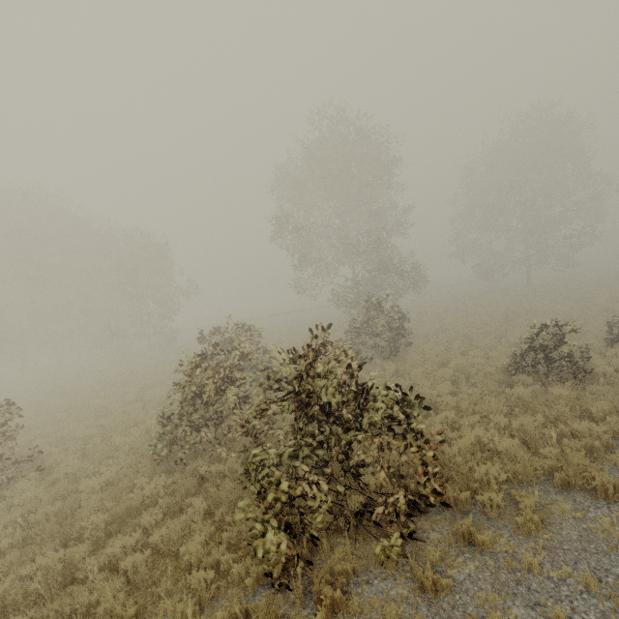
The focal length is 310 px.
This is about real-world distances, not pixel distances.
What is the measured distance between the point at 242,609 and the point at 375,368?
36.2 feet

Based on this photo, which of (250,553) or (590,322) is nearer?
(250,553)

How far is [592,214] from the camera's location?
32125 millimetres

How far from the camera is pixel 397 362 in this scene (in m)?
14.4

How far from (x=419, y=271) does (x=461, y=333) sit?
873cm

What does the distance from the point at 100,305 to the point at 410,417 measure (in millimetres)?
33840

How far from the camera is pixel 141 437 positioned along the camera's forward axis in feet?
36.4

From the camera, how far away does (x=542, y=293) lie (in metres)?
28.9

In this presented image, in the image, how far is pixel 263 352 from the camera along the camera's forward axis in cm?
1366

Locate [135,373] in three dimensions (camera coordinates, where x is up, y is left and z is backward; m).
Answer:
(-4.45, 12.00, -21.39)

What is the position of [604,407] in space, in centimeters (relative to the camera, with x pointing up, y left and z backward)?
(-252, -758, -794)

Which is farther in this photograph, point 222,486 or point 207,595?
point 222,486

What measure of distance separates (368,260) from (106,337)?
25179 millimetres

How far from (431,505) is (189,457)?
6839mm

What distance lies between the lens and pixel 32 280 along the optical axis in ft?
78.9

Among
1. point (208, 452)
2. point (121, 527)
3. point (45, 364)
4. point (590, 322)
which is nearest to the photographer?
point (121, 527)

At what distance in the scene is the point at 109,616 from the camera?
4453mm

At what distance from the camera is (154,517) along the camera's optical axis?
6.63m

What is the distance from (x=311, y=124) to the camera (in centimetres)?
2289

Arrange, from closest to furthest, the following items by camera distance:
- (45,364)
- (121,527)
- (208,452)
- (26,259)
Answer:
(121,527), (208,452), (26,259), (45,364)

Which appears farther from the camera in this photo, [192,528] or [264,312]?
[264,312]

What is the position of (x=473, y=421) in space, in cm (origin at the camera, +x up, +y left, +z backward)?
(-314, -460, -869)
